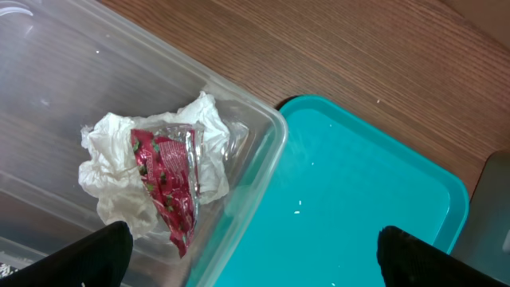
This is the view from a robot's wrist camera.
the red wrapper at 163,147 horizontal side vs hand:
left
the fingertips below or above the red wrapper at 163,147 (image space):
below
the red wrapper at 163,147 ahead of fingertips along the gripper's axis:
5 in
